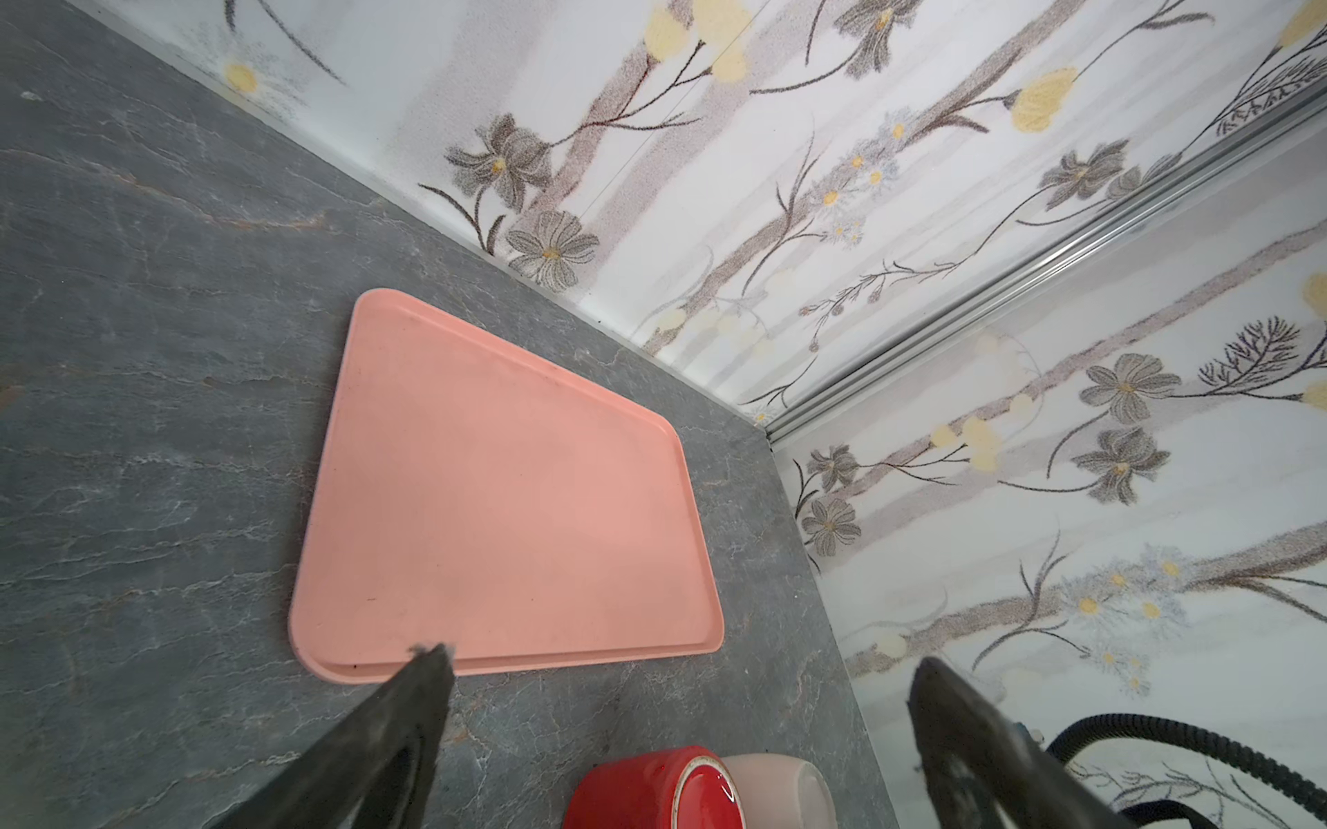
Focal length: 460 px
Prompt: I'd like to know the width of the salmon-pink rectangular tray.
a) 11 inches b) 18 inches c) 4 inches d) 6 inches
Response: a

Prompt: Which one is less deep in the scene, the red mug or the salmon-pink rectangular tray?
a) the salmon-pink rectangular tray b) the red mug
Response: b

